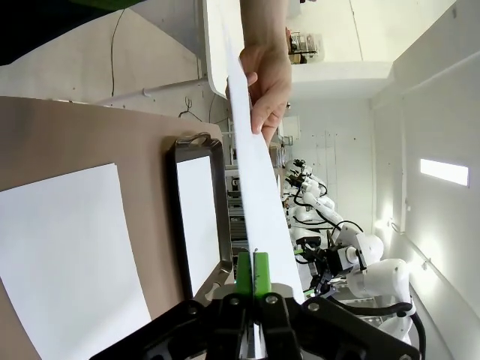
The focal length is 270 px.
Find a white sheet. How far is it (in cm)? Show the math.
Position in the image: (196, 185)
Opposite edges: (192, 159), (205, 279)
Apparent size = sqrt((205 - 192)**2 + (279 - 159)**2) = 121 px
True size ~ 28.8 cm
Depth = focal length * true size / apparent size = 270 * 28.8 / 121 = 64.3 cm
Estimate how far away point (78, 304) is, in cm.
25.8
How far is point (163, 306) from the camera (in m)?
0.446
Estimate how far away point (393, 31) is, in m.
3.311
